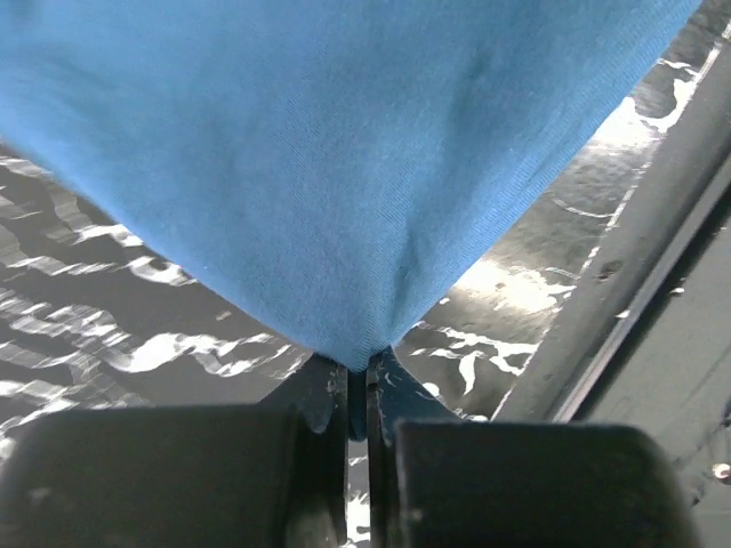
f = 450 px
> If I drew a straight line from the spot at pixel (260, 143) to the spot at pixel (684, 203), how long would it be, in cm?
Somewhere around 17.9 cm.
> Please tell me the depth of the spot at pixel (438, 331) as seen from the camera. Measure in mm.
Estimated at 214 mm.
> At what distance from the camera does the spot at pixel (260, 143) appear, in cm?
The spot at pixel (260, 143) sits about 16.9 cm away.
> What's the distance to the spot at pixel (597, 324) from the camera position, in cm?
21.1 cm from the camera.
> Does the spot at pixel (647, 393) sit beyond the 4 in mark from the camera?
Yes
